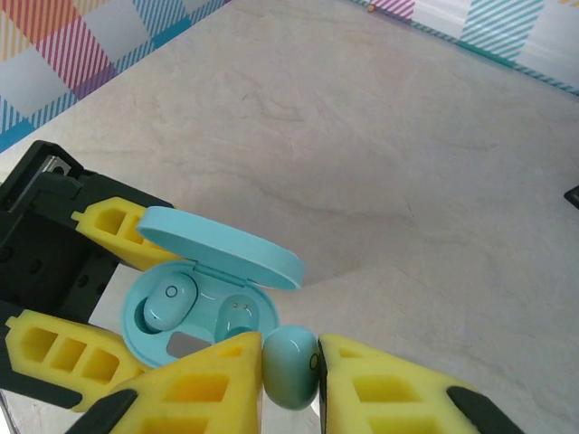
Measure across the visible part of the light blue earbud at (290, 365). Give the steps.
True span: about 1.9 cm
Edges: (290, 325), (290, 409)
Span in pixels = 409 - 325 = 84 px
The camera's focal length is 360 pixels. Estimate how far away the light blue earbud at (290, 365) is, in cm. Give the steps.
Distance from the camera = focal length * true span / span in pixels = 360 * 1.9 / 84 = 8.1 cm
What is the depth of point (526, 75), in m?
0.48
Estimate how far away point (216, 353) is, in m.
0.08
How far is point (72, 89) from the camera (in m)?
0.62
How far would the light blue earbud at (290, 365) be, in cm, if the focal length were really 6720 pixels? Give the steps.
Distance from the camera = focal length * true span / span in pixels = 6720 * 1.9 / 84 = 152.0 cm
